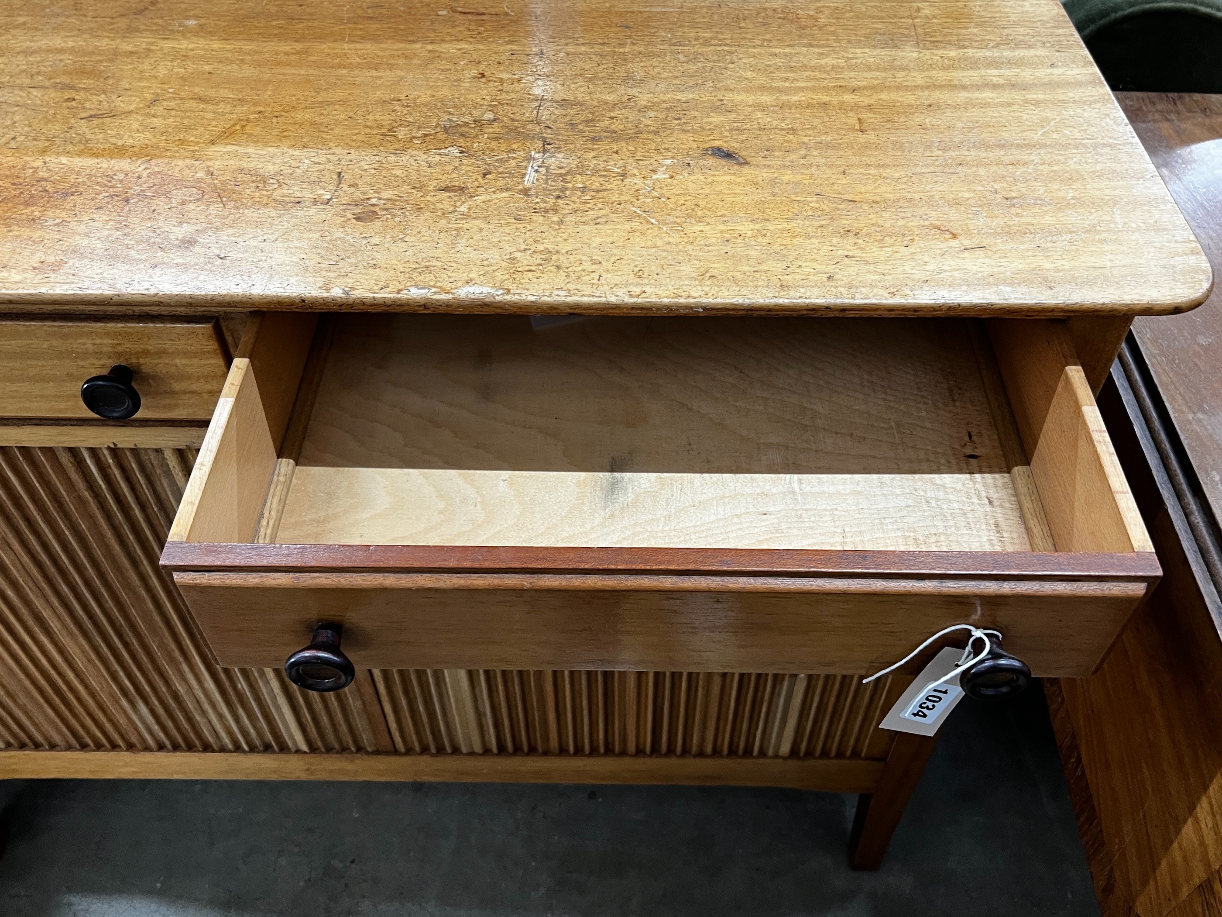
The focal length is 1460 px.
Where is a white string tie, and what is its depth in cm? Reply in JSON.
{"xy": [962, 658], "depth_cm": 78.0}
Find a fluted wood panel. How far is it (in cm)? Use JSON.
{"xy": [634, 713], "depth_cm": 107.9}
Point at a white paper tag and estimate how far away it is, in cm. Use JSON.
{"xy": [924, 701], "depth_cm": 81.6}
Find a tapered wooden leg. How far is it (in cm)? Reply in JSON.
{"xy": [887, 800], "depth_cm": 114.8}
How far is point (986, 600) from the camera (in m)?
0.743
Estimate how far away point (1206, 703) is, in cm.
89.8
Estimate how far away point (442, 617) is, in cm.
76.8
